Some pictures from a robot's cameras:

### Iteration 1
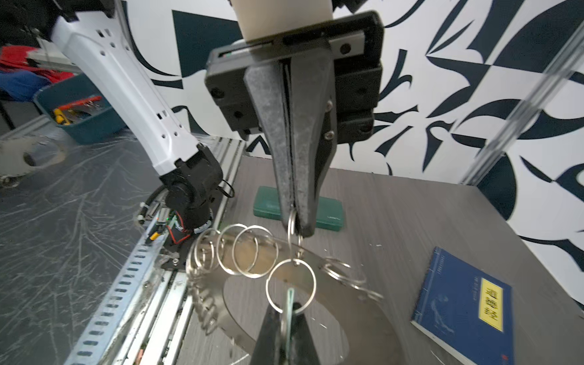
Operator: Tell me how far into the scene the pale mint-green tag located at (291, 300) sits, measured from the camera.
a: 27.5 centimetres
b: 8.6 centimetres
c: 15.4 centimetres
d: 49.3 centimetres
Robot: b
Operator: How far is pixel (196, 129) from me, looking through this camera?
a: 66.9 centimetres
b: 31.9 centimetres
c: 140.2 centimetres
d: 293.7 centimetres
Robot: a

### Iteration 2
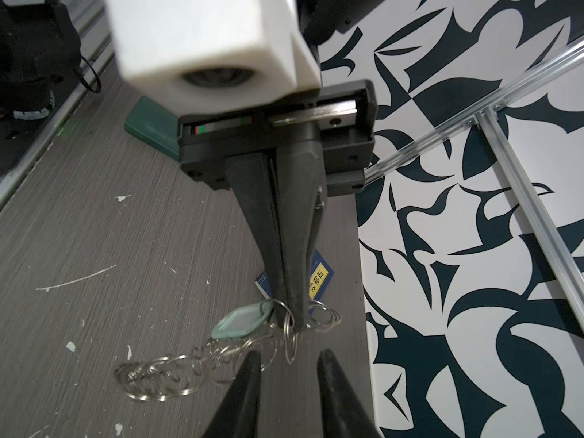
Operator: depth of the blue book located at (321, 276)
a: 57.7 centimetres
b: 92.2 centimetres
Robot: a
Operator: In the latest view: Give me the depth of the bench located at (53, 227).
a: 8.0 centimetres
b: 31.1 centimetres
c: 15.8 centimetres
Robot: b
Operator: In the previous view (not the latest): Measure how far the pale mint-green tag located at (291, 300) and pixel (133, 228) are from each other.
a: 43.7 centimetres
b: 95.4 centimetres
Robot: a

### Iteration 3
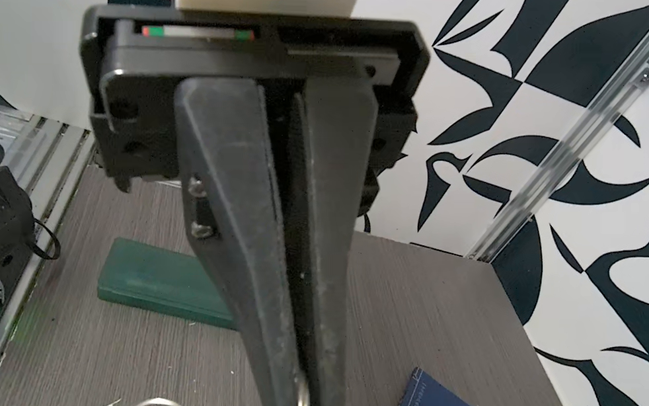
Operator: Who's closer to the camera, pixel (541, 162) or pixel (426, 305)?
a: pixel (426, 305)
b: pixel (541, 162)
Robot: a
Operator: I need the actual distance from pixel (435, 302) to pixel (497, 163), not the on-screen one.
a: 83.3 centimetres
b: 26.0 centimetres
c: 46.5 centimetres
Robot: b

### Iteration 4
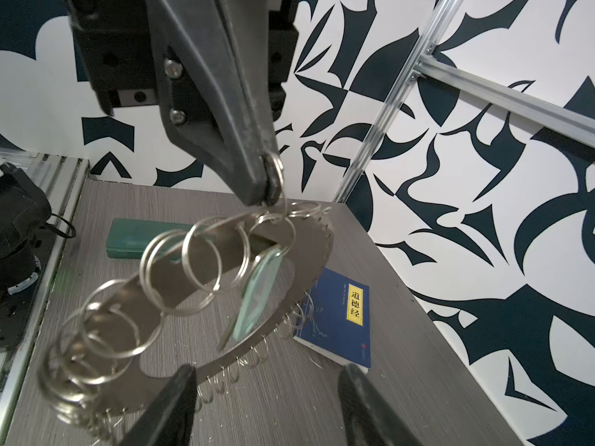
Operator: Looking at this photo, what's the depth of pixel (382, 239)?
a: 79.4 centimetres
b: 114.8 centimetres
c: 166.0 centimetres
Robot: a
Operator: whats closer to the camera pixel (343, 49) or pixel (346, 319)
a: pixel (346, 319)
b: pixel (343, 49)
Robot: a
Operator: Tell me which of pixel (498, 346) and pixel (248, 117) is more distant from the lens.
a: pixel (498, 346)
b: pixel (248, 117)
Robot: a
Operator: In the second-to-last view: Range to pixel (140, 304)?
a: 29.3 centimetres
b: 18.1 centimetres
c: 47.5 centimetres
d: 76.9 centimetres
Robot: c

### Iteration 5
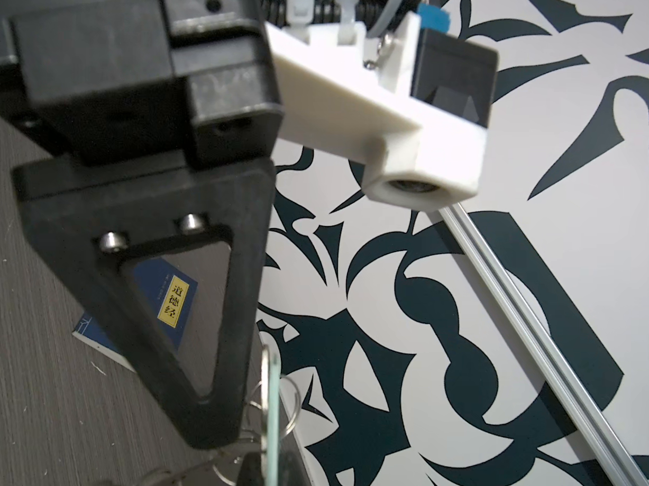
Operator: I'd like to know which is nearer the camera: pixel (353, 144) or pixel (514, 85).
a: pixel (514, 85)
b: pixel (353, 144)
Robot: b

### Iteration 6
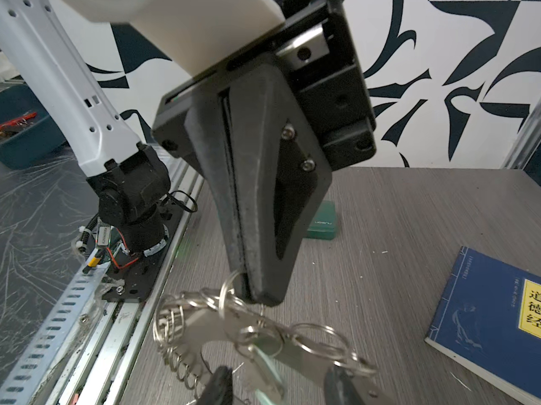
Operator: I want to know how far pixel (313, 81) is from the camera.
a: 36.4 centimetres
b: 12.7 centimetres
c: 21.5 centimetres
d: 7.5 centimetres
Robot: b
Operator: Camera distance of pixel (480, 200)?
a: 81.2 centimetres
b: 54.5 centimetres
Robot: b
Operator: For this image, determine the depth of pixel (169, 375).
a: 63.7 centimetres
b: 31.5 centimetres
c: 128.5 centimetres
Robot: b
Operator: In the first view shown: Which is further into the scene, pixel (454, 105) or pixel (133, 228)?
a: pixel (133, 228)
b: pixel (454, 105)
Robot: b
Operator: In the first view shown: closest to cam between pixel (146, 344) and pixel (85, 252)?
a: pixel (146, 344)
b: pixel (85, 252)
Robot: a
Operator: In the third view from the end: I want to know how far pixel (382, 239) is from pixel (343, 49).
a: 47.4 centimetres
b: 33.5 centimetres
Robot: a
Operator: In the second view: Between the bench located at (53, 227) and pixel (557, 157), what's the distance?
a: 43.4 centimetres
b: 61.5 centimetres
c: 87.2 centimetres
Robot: c
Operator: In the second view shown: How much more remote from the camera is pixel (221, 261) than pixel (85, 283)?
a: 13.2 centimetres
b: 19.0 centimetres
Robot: a
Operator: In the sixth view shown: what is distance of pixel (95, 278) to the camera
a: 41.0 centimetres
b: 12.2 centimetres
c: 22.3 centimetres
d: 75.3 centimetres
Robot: a
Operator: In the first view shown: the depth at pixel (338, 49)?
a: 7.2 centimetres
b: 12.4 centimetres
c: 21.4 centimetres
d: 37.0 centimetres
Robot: b
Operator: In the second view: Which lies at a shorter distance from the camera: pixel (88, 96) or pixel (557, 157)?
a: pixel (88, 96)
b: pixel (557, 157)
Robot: a
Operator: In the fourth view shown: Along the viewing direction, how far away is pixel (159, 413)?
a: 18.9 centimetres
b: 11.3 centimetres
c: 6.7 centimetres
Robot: c
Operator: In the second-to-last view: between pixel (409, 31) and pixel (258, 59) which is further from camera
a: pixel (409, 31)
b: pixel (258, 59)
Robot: a
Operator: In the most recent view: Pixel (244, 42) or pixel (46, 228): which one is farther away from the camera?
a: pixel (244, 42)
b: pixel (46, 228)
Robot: b
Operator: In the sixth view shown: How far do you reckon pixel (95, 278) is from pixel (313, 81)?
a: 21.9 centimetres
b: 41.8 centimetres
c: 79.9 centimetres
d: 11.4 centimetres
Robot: b
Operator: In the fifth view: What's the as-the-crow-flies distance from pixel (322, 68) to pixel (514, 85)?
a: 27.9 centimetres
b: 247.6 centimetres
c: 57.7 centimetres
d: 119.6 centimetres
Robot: c
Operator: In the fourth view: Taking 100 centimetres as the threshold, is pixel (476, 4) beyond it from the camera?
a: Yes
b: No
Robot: b
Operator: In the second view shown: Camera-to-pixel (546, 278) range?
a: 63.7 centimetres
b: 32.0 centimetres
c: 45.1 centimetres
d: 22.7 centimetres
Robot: c
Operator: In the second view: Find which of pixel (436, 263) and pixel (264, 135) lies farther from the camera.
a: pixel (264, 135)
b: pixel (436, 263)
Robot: b
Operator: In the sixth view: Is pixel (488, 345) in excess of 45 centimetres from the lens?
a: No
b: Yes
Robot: a
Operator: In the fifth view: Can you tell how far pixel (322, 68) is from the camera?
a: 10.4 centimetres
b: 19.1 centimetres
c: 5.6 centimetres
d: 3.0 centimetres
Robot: a
